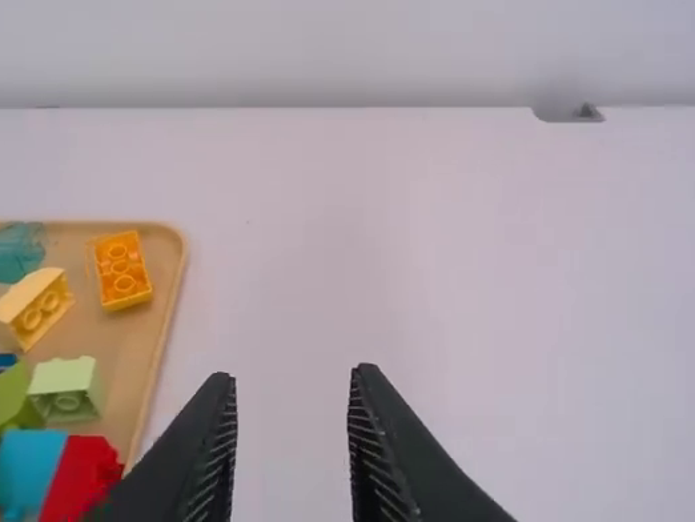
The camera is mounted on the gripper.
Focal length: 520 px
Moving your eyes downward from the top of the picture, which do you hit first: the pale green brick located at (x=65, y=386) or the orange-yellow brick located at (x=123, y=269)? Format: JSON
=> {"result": "the orange-yellow brick"}
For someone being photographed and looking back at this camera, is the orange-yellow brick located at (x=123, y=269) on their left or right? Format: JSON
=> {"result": "right"}
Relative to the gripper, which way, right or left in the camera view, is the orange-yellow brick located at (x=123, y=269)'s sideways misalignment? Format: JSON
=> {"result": "left"}
